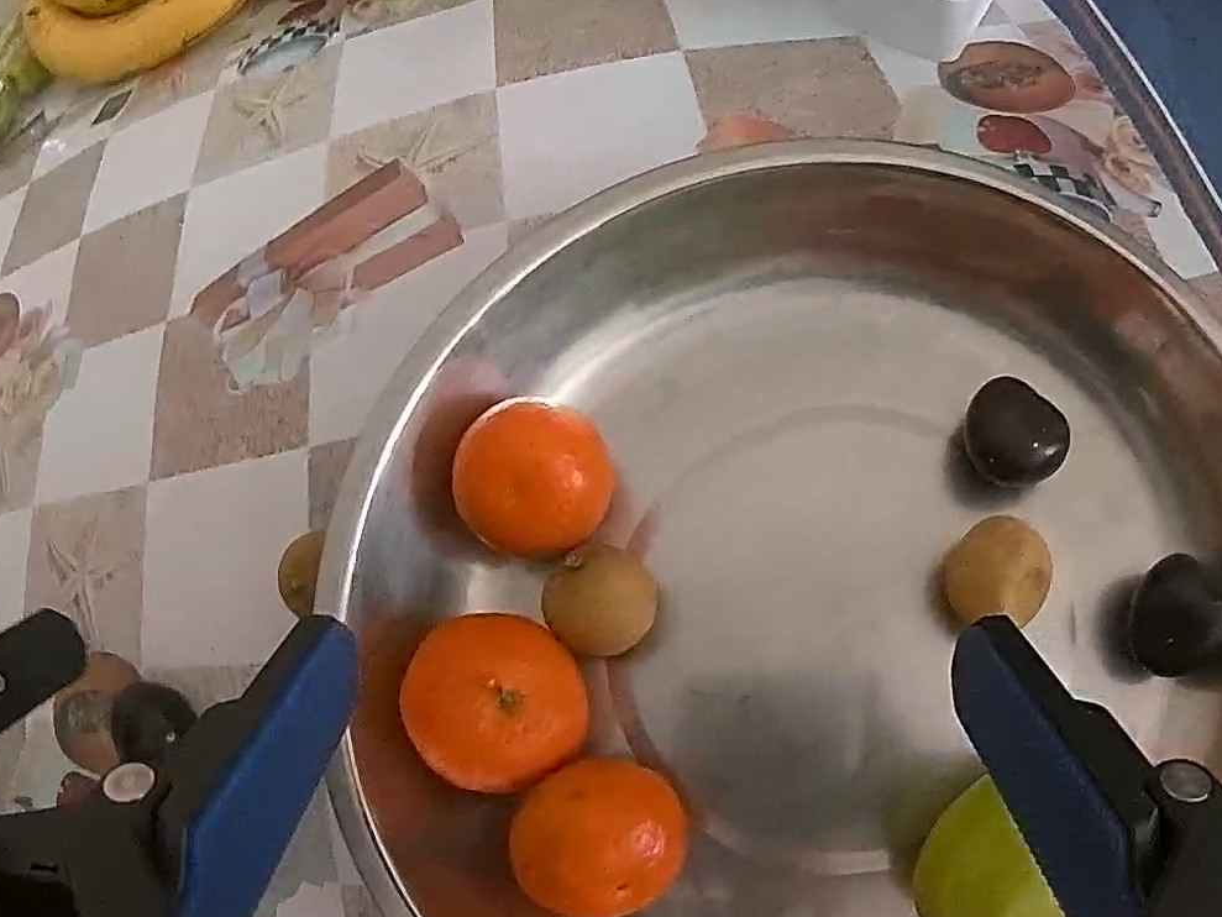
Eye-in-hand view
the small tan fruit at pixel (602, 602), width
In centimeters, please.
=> 2.4 centimeters
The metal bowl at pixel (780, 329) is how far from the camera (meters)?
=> 0.199 meters
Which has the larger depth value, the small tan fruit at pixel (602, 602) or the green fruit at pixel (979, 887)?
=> the small tan fruit
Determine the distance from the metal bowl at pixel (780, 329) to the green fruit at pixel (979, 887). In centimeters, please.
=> 14.4 centimeters
